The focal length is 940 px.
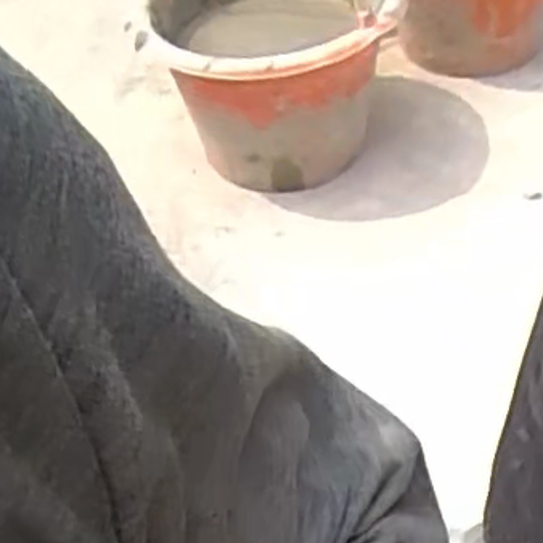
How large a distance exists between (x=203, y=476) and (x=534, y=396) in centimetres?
30.5

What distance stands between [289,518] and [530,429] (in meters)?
0.27

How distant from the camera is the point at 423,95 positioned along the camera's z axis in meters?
1.26

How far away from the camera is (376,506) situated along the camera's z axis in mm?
294

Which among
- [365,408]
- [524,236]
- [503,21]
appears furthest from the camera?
[503,21]

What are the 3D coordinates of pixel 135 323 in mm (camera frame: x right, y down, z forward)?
(-26, 10, 187)

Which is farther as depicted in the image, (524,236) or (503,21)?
(503,21)

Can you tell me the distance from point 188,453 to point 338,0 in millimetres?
996

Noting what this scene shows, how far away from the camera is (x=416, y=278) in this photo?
120.4 cm

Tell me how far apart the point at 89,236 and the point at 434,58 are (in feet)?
3.78

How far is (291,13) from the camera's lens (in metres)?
1.12

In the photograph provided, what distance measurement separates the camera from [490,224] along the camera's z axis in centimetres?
110.3

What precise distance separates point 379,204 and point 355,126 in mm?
140

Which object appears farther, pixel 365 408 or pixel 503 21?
pixel 503 21

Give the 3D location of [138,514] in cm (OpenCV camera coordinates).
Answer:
(-2.6, 4.9, 19.0)

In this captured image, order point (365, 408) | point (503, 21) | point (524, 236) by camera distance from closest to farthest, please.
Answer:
point (365, 408), point (524, 236), point (503, 21)

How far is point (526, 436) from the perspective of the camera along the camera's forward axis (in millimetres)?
504

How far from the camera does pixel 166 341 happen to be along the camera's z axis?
0.643 feet

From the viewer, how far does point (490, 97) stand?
124.1cm

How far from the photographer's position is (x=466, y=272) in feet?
3.88

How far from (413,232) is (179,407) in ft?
3.07

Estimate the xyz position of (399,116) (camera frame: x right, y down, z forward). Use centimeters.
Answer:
(16.9, -20.3, 124.7)
